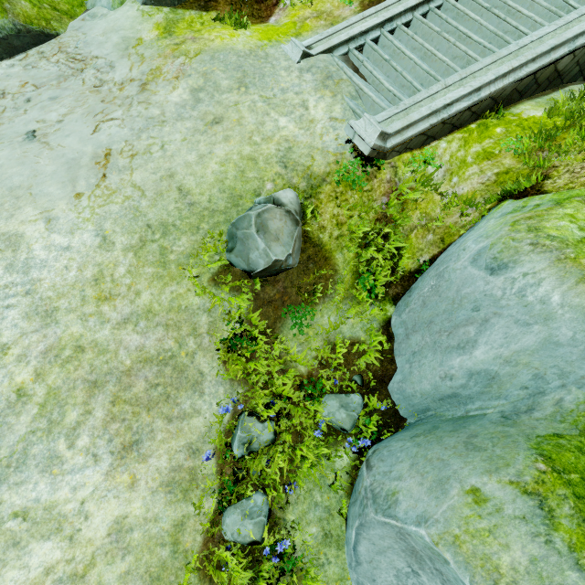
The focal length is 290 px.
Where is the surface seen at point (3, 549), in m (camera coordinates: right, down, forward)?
(-3.26, 2.90, 3.30)

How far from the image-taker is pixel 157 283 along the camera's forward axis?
434 centimetres

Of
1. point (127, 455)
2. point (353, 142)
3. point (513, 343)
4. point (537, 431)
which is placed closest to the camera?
point (537, 431)

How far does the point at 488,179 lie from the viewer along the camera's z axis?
528 centimetres

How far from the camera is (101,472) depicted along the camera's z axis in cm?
380

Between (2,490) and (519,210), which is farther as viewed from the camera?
(519,210)

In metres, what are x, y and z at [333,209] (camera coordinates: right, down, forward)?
(0.70, -1.43, 5.05)

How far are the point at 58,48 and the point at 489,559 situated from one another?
986 cm

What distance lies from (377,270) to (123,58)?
6.25 m

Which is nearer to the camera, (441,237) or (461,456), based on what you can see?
(461,456)

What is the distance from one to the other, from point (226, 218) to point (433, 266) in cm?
350

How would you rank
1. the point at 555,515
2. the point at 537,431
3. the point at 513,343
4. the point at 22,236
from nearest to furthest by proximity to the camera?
the point at 555,515 < the point at 537,431 < the point at 513,343 < the point at 22,236

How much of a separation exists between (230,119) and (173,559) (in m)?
6.51

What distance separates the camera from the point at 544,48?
514 centimetres

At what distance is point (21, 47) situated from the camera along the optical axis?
561cm

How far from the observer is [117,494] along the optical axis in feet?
12.3

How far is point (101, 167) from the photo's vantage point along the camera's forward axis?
15.1 feet

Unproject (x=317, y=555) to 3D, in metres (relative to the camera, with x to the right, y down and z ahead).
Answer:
(0.34, 3.60, 4.01)

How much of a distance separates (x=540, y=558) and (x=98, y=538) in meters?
4.55

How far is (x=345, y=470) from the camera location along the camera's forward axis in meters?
4.21

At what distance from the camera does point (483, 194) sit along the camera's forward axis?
5.23m

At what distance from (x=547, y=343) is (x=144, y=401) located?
5.05 metres

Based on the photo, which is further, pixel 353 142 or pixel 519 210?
pixel 353 142
